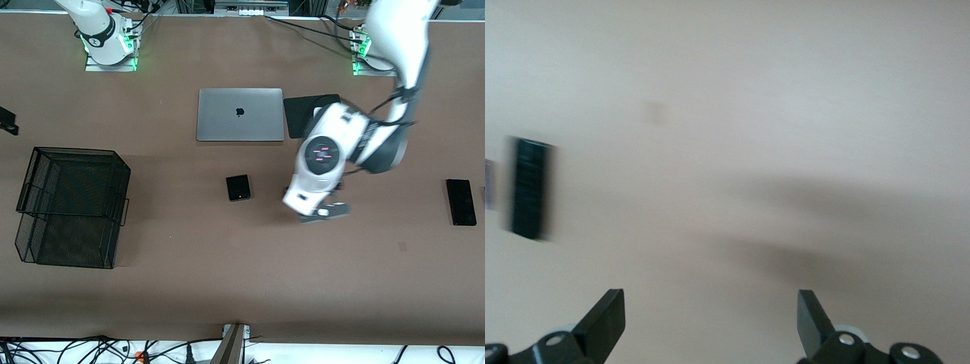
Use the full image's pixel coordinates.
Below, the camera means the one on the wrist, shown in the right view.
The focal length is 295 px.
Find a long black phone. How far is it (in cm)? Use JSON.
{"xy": [530, 188], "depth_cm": 46.6}
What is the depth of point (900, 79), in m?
0.301
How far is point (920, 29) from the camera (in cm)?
28.9
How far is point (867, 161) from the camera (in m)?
0.320
